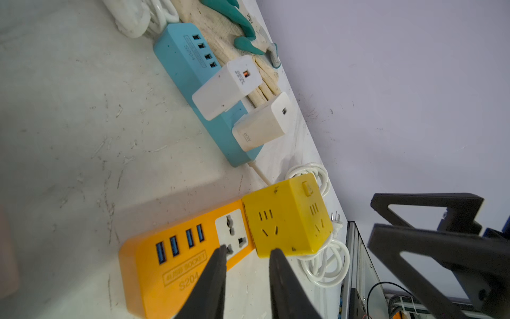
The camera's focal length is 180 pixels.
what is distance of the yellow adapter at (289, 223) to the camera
Maybe 153 mm.
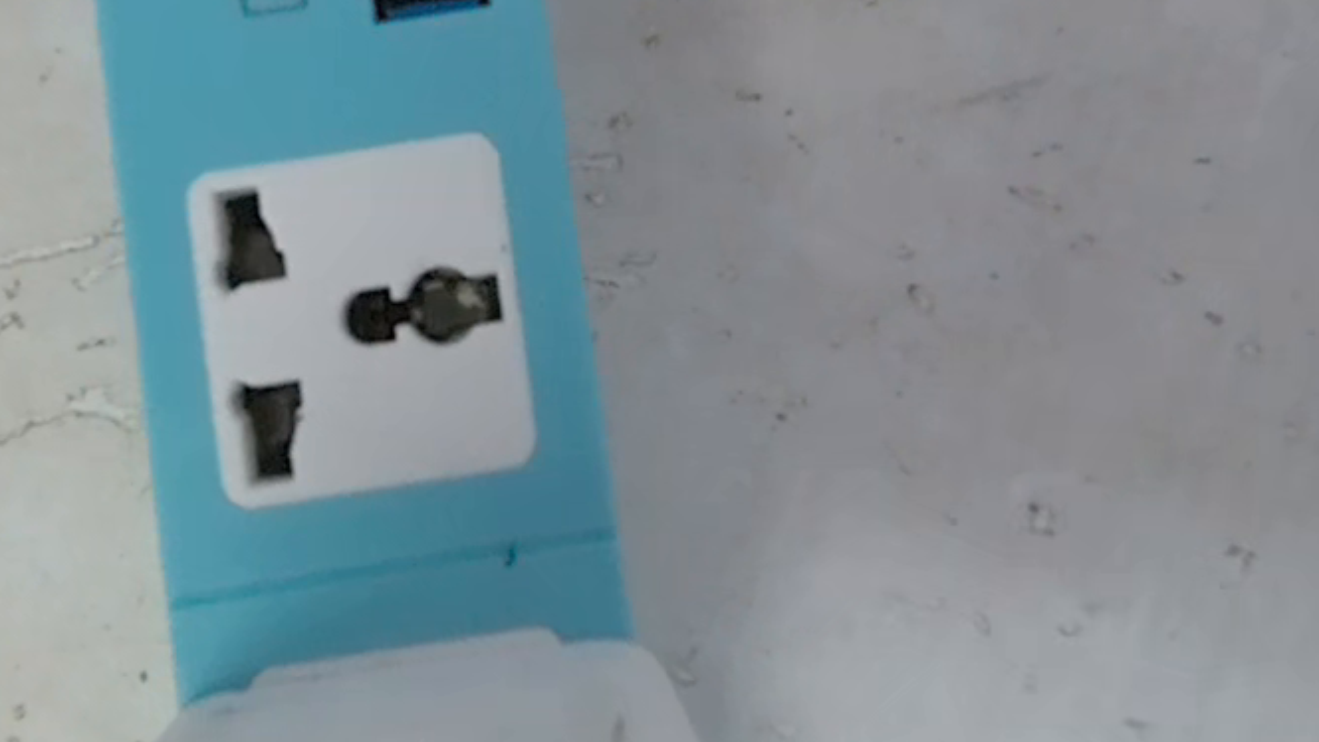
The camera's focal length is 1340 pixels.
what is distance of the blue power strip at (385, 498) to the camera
Maybe 144 mm.
